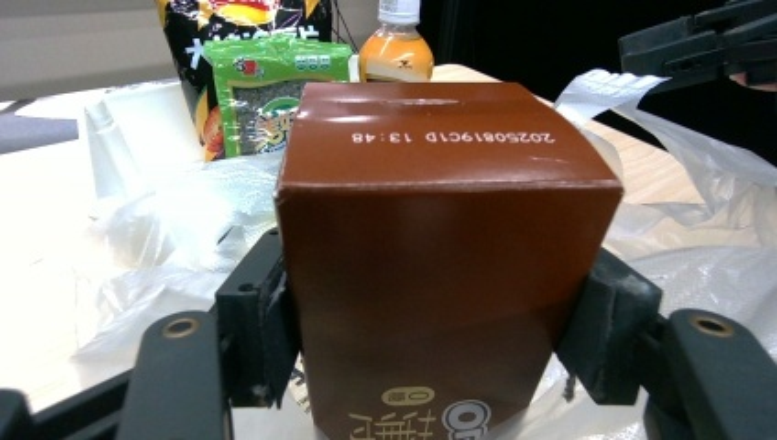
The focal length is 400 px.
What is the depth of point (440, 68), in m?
0.692
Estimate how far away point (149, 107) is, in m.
0.361
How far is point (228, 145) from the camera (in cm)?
31.3
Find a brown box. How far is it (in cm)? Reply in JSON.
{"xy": [444, 255], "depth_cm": 6.8}
